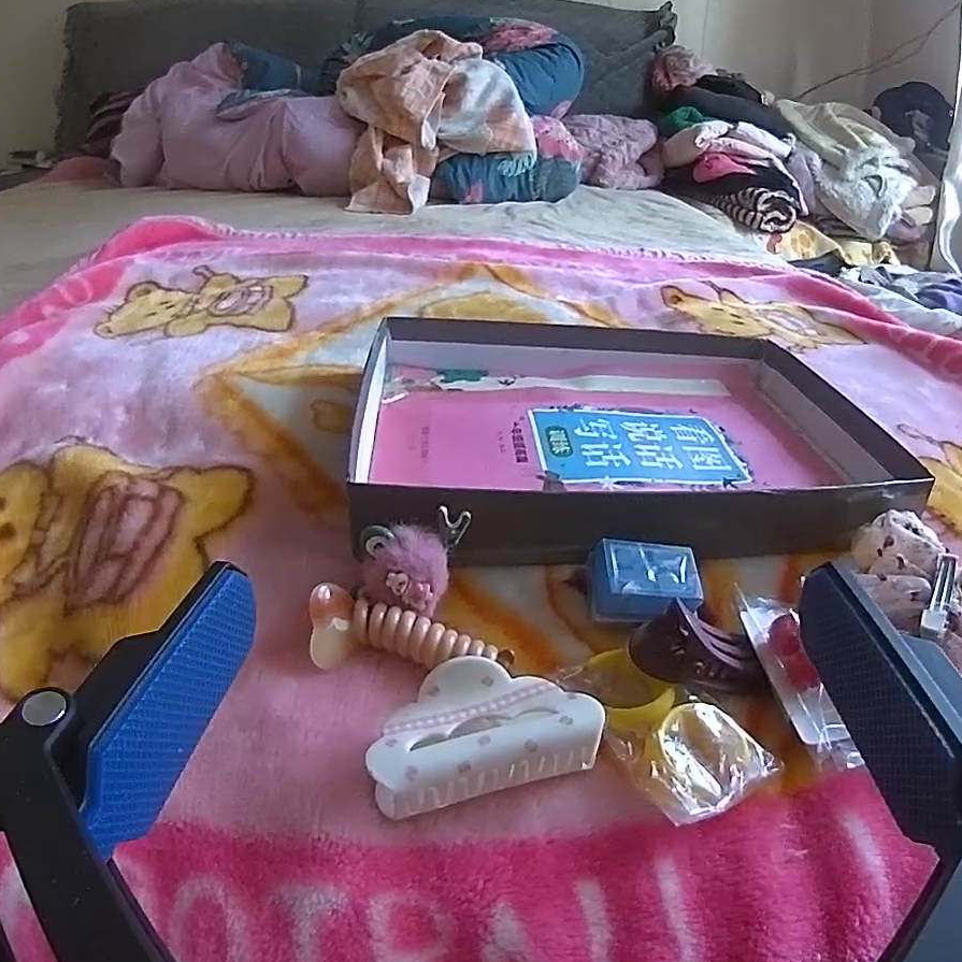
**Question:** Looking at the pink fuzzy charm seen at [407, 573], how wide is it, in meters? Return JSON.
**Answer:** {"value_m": 0.033}

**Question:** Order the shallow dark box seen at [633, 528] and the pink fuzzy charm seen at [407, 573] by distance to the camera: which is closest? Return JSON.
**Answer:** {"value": "pink fuzzy charm"}

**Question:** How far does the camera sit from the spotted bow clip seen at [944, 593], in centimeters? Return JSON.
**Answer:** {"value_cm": 22.1}

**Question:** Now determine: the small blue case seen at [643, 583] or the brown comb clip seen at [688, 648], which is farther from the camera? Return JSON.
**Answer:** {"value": "small blue case"}

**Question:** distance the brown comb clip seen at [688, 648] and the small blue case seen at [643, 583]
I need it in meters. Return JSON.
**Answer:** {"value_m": 0.040}

